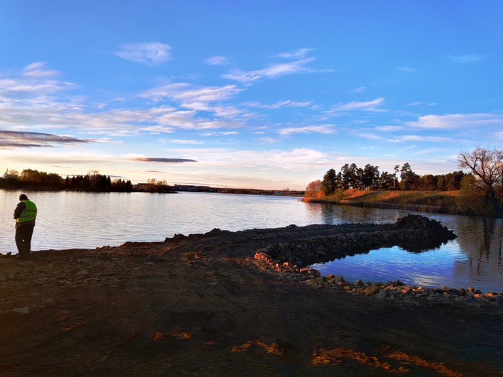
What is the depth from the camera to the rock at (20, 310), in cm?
796.5
